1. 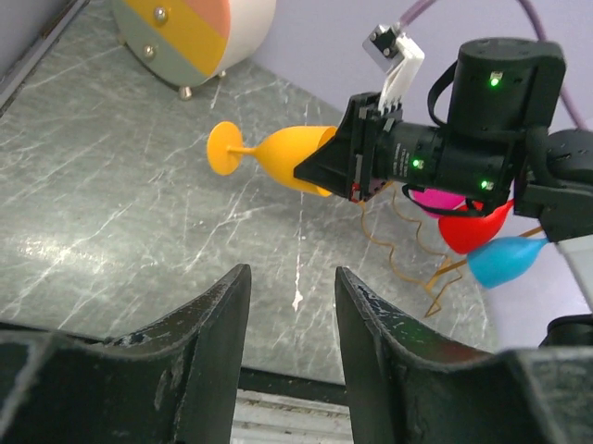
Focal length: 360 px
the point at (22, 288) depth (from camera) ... 0.433m.
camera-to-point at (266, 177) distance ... 0.734m.
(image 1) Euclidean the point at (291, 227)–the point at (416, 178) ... 0.399m.
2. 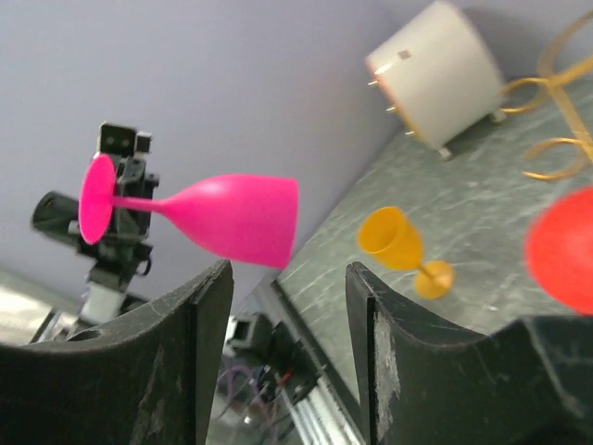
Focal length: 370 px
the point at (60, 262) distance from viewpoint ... 0.808m.
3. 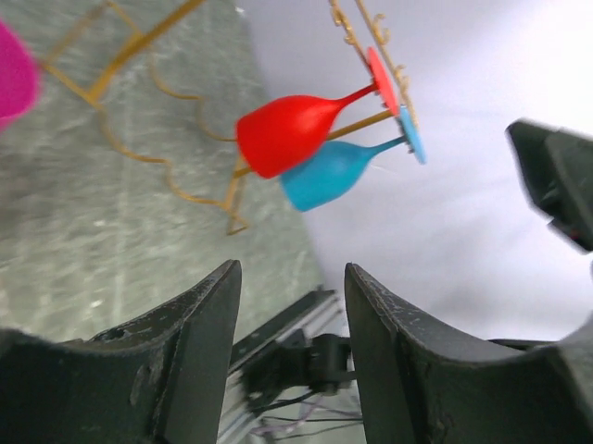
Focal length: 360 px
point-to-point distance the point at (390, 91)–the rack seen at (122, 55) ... 0.326m.
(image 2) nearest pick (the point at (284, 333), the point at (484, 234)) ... The point at (484, 234).
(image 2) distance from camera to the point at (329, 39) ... 0.859m.
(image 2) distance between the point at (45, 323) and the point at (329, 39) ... 1.042m.
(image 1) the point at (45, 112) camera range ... 0.546m.
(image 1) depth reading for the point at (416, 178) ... 0.327m.
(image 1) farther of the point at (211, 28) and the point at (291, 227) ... The point at (291, 227).
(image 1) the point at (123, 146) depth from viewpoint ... 0.591m.
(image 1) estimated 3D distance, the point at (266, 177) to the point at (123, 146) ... 0.269m.
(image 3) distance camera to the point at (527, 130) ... 0.268m.
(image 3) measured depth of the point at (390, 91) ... 0.376m.
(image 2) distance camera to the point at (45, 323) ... 0.969m.
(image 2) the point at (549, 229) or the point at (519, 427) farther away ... The point at (549, 229).
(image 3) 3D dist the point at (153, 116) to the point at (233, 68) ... 0.290m.
